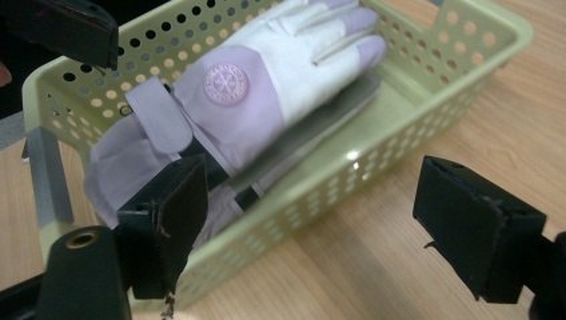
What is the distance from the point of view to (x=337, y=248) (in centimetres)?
20.4

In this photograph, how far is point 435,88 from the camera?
245 millimetres

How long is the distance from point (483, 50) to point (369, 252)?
0.518 feet

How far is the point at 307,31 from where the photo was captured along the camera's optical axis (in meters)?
0.211

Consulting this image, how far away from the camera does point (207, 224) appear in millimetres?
201

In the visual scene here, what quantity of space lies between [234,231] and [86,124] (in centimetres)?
19.8

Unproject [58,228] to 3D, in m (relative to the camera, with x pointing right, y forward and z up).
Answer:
(-0.124, 0.159, -0.038)

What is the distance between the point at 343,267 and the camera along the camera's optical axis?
0.197 meters

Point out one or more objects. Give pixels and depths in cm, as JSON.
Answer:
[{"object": "pale green perforated basket", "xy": [429, 127], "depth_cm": 19.8}, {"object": "white-and-lilac glove", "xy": [259, 87], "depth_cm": 19.4}]

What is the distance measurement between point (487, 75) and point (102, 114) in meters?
0.306

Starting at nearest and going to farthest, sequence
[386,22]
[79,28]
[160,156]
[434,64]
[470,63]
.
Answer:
[79,28]
[160,156]
[470,63]
[434,64]
[386,22]

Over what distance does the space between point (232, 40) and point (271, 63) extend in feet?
0.130

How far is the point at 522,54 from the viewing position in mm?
260

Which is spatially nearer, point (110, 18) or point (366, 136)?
point (110, 18)

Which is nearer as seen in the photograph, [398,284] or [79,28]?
[79,28]

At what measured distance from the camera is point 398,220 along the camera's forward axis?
20.7cm

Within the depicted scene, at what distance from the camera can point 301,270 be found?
200mm

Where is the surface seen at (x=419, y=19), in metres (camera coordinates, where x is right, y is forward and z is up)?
(0.142, 0.299, 0.146)
